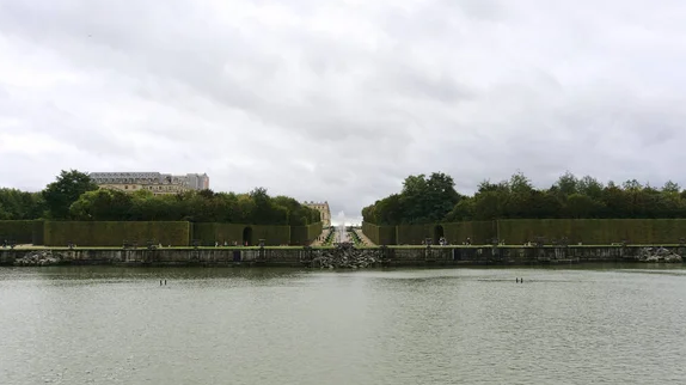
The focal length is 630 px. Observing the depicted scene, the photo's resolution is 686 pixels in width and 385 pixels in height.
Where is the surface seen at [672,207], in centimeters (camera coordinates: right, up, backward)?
(3399, -154, -6519)

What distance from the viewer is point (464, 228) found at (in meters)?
69.1

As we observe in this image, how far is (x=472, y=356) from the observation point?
1733 centimetres

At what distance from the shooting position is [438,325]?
73.0ft

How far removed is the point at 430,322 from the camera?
23020 mm

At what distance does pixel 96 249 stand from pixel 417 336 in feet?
139

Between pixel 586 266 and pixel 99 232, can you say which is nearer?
pixel 586 266

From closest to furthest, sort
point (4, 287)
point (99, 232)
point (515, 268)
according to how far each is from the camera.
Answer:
point (4, 287), point (515, 268), point (99, 232)

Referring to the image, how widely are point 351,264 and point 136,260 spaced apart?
18455 mm

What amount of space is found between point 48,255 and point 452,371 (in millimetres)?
47203

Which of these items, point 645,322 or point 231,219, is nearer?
point 645,322

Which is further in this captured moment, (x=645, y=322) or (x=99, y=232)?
(x=99, y=232)

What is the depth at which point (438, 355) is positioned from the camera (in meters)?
17.5

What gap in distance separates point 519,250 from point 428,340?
38.3m

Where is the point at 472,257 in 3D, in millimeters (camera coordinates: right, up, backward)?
(11423, -5739, -55630)

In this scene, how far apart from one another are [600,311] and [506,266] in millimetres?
29197

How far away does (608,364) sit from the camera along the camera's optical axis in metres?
16.4

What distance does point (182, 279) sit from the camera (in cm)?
4194

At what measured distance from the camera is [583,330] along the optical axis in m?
21.2

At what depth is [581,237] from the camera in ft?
204

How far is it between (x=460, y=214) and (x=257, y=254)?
2926cm

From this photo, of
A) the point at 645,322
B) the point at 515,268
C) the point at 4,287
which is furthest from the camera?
the point at 515,268

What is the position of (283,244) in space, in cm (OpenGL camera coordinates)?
(-704, -619, -7513)
